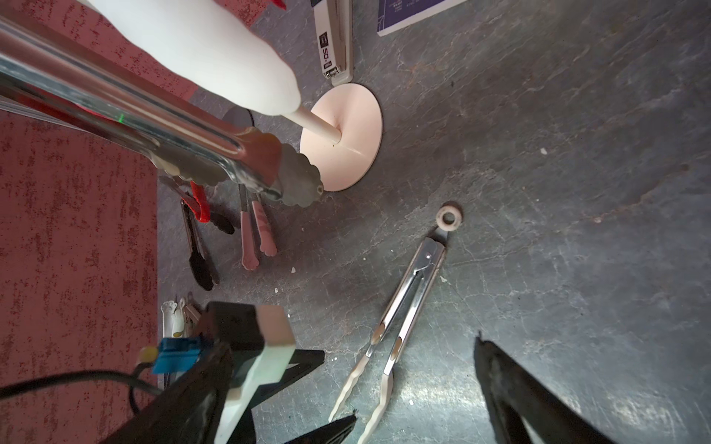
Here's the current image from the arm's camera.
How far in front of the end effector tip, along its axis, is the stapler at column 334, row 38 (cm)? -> 31.8 centimeters.
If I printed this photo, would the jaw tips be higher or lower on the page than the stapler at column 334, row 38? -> Lower.
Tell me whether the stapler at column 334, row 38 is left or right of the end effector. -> Left.
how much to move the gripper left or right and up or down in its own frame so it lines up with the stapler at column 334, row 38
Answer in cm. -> Left by 2.4 centimeters and up by 13.6 centimeters.
